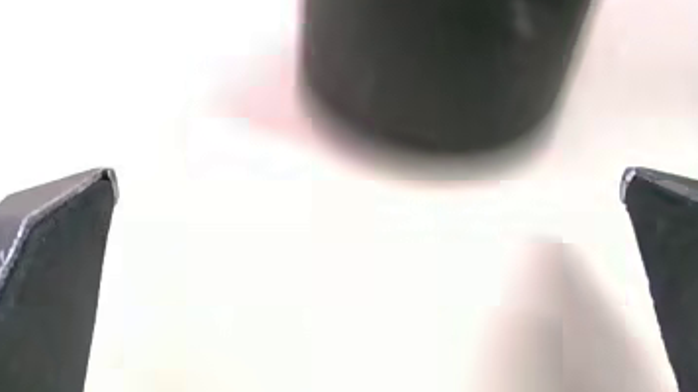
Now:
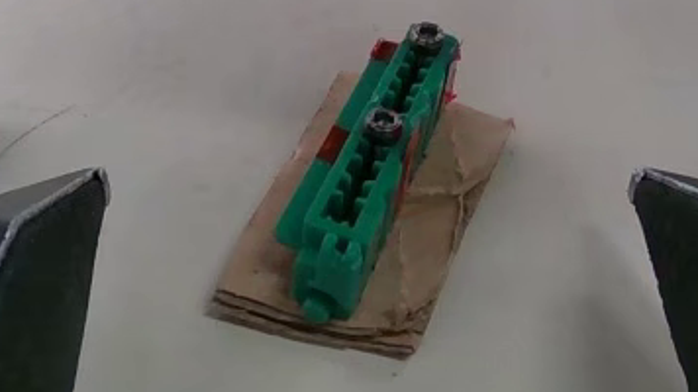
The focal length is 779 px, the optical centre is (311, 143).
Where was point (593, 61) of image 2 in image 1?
out of view
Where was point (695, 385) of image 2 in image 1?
on the gripper
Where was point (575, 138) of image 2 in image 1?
out of view
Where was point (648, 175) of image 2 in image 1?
on the gripper
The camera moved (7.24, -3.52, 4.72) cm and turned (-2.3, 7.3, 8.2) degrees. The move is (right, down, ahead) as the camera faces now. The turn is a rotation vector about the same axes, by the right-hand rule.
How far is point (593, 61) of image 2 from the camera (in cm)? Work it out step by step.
In image 1: out of view, so can't triangulate
Depth ≈ 14.0 cm
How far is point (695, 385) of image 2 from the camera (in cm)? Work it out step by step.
In image 1: it moves with the camera, so can't triangulate
Depth ≈ 8.8 cm
